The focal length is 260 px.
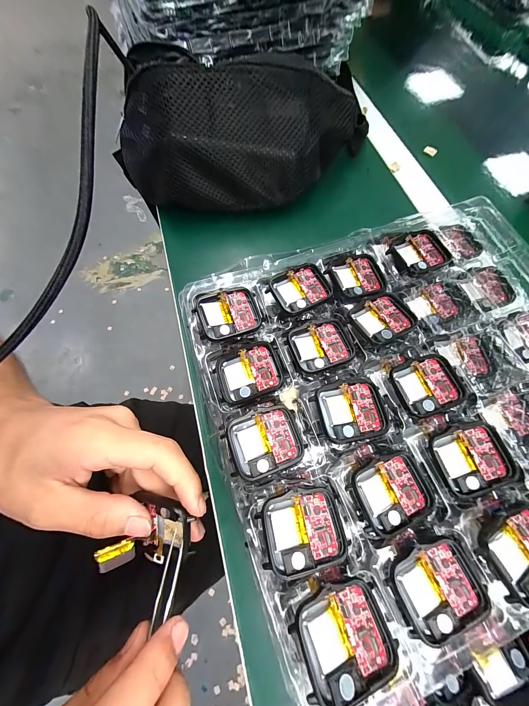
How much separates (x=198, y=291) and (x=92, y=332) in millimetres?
1043

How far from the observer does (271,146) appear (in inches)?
9.84

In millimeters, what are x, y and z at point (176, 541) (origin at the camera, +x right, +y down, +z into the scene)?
(-56, 118, 163)

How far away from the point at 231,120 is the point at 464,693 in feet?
1.445

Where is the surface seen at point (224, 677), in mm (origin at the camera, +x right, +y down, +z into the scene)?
(-105, 856, 683)

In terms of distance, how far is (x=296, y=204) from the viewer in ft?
0.966

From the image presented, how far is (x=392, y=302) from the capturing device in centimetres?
19.8

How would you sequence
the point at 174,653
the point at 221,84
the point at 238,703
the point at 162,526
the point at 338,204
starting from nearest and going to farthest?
the point at 174,653 < the point at 162,526 < the point at 221,84 < the point at 338,204 < the point at 238,703

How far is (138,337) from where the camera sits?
1.014m

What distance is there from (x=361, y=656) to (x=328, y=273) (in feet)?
0.741

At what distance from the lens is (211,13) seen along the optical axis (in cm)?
27.6

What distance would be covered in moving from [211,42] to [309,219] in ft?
0.736

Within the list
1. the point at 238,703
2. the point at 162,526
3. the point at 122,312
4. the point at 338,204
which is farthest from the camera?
the point at 122,312

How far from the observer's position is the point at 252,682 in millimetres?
163

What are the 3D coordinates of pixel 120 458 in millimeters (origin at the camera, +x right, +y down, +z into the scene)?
(-79, 58, 143)

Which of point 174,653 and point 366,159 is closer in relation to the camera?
point 174,653

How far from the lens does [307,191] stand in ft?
0.947

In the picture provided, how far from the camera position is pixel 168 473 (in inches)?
5.79

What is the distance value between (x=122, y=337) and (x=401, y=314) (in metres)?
1.058

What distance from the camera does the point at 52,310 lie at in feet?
3.292

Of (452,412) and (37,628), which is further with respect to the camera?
(37,628)

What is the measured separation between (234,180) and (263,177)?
0.030 meters

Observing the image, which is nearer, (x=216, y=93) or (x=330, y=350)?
(x=330, y=350)
